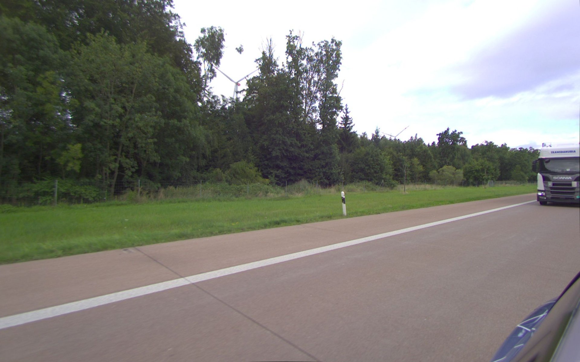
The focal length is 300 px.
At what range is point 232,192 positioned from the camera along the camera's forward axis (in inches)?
1234

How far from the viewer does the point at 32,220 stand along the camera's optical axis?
14.4m

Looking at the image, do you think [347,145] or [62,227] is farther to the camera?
[347,145]

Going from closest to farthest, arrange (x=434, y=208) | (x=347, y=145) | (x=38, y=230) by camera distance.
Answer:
(x=38, y=230)
(x=434, y=208)
(x=347, y=145)

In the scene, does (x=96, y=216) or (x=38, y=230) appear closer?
(x=38, y=230)

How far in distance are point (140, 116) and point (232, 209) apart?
12.1m

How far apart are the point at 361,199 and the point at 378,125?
44790mm

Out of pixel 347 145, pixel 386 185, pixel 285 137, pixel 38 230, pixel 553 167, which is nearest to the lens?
pixel 38 230

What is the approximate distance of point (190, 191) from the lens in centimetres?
2878

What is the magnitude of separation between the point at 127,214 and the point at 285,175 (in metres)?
33.0

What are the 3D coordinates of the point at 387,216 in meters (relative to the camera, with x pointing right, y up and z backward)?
(4.03, -1.49, -11.99)

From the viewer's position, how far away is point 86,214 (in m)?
16.9

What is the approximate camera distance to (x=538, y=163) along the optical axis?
61.9 feet

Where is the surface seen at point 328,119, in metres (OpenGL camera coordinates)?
(7.25, 9.54, -51.29)

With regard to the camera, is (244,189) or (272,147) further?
(272,147)

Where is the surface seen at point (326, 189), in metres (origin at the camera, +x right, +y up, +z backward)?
(6.11, -1.69, -45.38)

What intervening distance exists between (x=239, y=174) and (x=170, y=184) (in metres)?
9.01

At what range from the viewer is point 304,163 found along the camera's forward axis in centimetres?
4989

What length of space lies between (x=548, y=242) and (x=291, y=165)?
43.2m

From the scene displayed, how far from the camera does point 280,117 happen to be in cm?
4860

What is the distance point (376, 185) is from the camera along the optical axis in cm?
5243

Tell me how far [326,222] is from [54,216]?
1461 cm

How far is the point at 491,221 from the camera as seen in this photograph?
10697 millimetres
